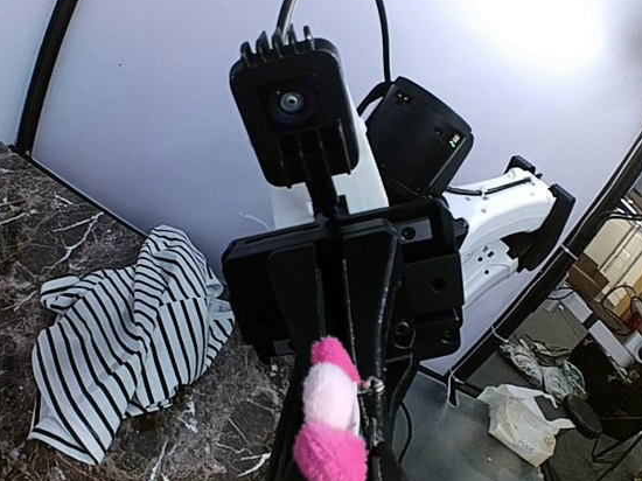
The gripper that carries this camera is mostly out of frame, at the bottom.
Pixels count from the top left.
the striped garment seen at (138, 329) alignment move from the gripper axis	Left: 21.7 centimeters, down: 16.1 centimeters.
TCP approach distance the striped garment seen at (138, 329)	27.6 centimeters.
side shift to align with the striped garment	Left: 21.7 centimeters.
